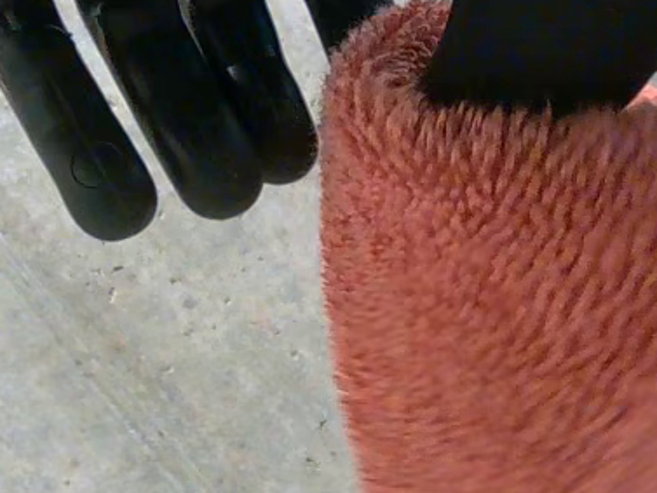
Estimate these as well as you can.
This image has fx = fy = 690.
In this image, is the spot at (129,415) over 12 inches away from the camera? (yes/no)
Yes

Calculate the distance from the spot at (13,356) to the spot at (192,295).
7.1 inches

What's the depth to the spot at (82,479)?
23.9 inches

Estimate how far from the lens the spot at (58,417) is.
24.1 inches

